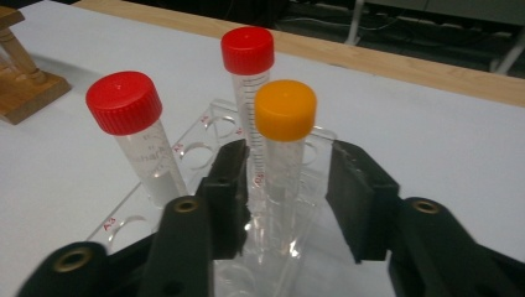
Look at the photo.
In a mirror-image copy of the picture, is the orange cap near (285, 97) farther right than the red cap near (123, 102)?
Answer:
no
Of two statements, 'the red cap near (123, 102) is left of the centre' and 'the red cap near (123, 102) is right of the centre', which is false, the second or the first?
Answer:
the second
